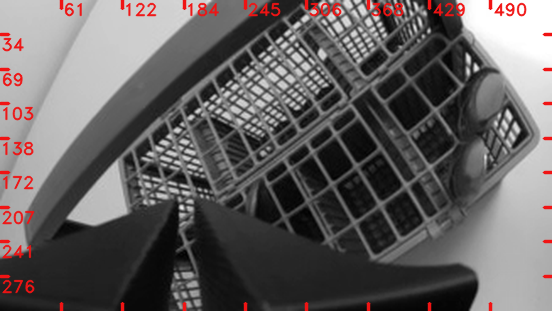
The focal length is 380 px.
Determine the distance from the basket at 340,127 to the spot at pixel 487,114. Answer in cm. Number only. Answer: 7.2
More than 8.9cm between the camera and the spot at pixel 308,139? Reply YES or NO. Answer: YES
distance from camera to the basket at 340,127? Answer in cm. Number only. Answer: 18.7
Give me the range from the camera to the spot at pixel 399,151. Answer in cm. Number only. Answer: 17.0
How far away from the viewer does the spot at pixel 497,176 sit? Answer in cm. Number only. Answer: 14.8
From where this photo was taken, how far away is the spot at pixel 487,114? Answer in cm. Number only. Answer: 14.5
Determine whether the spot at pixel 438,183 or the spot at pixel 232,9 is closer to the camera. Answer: spot at pixel 232,9
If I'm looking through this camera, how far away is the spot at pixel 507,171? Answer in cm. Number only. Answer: 14.8
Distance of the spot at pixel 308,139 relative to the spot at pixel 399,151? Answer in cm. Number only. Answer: 4.6
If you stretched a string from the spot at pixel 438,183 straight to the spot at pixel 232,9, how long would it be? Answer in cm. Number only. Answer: 11.3
